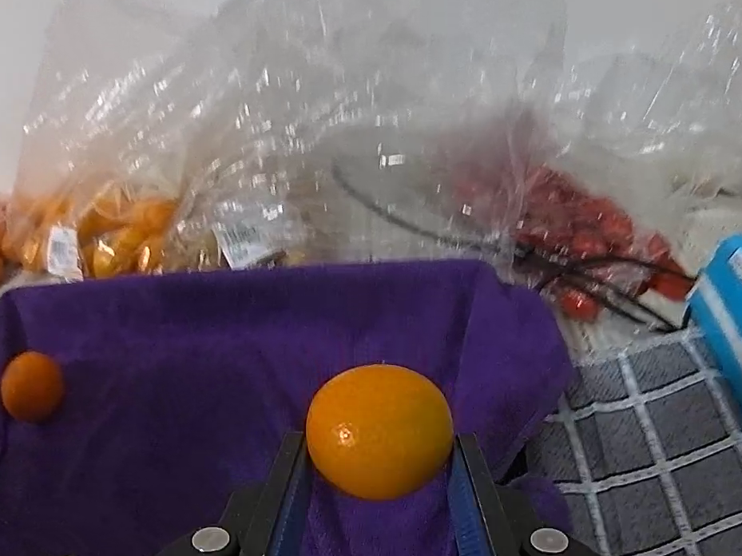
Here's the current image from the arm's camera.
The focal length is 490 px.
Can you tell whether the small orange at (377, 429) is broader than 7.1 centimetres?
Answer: no
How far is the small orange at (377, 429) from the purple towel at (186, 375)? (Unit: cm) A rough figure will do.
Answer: 19 centimetres
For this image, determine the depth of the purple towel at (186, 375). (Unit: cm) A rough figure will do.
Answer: 26 centimetres
